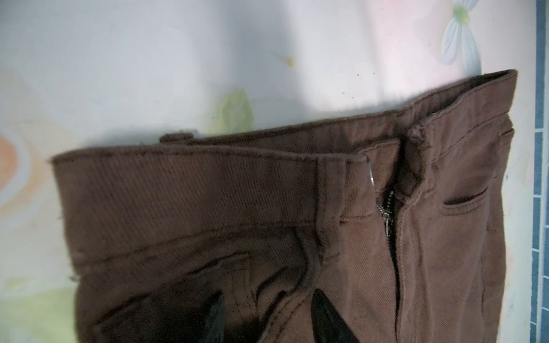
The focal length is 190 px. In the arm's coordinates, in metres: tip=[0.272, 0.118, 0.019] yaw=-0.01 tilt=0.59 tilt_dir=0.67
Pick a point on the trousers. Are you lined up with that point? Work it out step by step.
Trousers: pixel (258, 216)
Where the gripper would land: (264, 294)
Error right in the image ≈ -0.001 m
Error up in the image ≈ 0.036 m
Image right, in the arm's axes = (cos(yaw), sin(yaw)) = (cos(-0.01), sin(-0.01)) = (1.000, -0.010)
Image up, in the arm's axes = (-sin(yaw), cos(yaw)) = (0.010, 1.000)
Move = error right · image right + error up · image up = -0.001 · (1.000, -0.010) + 0.036 · (0.010, 1.000) = (-0.001, 0.036) m
New position = tip + move = (0.272, 0.118) + (-0.001, 0.036) = (0.271, 0.154) m
Length of the move = √((-0.001)² + 0.036²) = 0.036 m
Lined up (within 0.02 m)? 0.036 ≥ 0.02, so no
